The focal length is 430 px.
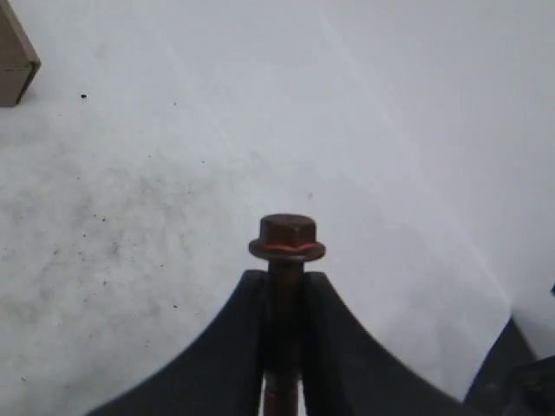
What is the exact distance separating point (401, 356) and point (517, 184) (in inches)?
12.38

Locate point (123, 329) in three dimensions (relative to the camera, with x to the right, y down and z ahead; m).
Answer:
(-0.089, 0.081, 0.250)

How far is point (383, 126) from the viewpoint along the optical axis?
680 millimetres

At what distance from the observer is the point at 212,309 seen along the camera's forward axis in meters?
0.296

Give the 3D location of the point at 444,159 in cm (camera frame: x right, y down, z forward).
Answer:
(24.6, -4.5, 63.6)

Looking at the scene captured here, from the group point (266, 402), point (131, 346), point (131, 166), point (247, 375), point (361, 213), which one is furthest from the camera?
point (361, 213)

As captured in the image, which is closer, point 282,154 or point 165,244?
point 165,244

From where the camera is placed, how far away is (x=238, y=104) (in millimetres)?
447

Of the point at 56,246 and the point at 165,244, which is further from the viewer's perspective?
the point at 165,244

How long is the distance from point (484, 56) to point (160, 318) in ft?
1.752

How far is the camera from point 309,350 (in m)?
0.096

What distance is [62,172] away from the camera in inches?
10.88

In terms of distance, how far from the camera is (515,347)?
0.571 m

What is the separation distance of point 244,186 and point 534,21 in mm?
430

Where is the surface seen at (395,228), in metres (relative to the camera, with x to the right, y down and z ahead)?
(0.145, 0.048, 0.529)

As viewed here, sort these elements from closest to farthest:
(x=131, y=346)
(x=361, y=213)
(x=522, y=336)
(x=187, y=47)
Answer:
(x=131, y=346) < (x=187, y=47) < (x=361, y=213) < (x=522, y=336)

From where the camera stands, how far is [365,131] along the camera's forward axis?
622mm

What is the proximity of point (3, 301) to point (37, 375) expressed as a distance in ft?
0.135

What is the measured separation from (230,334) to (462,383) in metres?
0.452

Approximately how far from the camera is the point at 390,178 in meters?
0.593

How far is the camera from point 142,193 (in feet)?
1.012

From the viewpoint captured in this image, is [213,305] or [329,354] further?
[213,305]

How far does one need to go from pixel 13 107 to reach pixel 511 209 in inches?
22.99
